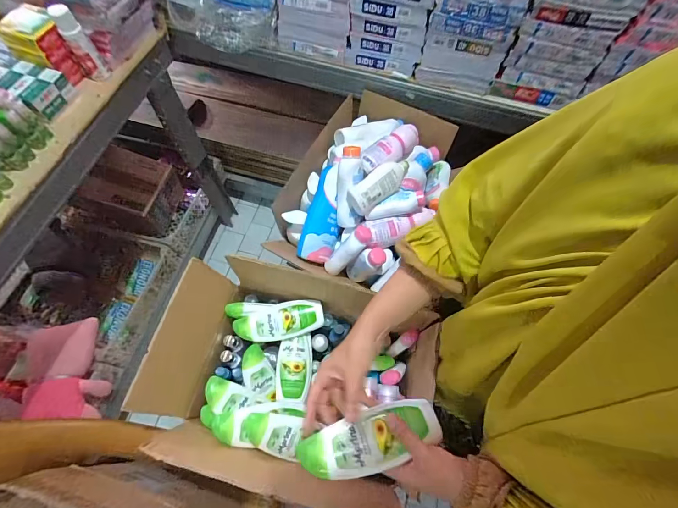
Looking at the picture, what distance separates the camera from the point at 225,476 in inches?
18.03

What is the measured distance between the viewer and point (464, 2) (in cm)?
61.5

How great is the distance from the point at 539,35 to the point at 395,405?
2.345ft

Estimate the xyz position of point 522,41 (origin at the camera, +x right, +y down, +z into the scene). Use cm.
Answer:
(35.7, -41.4, 64.7)

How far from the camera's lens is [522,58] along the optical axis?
0.677 meters

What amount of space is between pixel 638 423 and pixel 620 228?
11.8cm

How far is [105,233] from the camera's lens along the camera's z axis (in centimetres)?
119.3

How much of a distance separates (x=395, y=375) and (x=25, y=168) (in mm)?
781

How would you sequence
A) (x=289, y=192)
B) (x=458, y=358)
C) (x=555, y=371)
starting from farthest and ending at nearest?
1. (x=289, y=192)
2. (x=458, y=358)
3. (x=555, y=371)

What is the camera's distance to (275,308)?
2.171ft

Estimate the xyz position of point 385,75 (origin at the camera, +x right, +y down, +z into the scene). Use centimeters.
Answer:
(10.8, -41.8, 78.2)

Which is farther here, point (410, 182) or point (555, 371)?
point (410, 182)

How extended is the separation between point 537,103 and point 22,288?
1646 mm

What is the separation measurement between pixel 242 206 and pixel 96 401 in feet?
2.805

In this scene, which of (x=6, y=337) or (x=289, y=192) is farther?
(x=6, y=337)

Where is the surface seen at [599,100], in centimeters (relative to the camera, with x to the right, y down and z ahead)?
(19.7, -11.6, 25.2)

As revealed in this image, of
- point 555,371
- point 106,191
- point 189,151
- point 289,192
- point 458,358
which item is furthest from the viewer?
point 189,151

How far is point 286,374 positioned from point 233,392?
0.324ft

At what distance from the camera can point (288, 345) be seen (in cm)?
65.5

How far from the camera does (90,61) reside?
2.236 ft

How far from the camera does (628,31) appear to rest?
595mm

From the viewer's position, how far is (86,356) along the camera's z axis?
3.180ft
